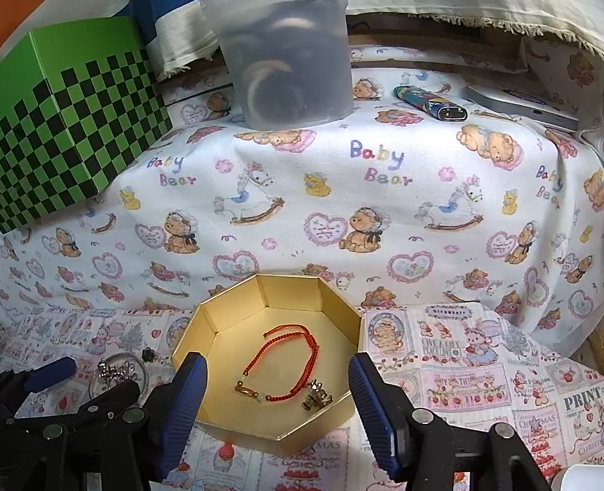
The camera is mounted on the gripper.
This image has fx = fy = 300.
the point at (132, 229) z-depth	203 mm
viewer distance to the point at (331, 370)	190 mm
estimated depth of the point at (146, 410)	69 mm
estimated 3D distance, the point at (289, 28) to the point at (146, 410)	187 mm
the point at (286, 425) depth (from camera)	160 mm
